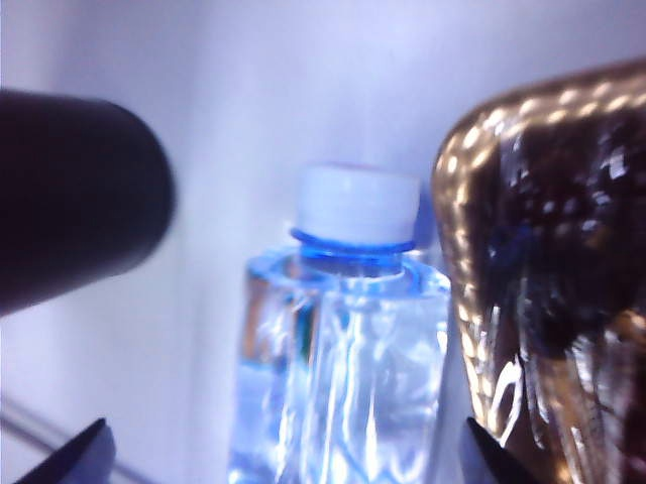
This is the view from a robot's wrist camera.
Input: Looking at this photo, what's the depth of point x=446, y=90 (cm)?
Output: 13.5
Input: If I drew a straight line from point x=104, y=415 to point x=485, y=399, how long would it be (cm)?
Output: 15.5
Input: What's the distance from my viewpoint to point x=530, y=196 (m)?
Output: 0.114
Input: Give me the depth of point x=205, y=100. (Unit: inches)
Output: 6.1
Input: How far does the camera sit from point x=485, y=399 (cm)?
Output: 13.0
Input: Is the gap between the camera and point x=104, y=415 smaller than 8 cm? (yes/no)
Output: no
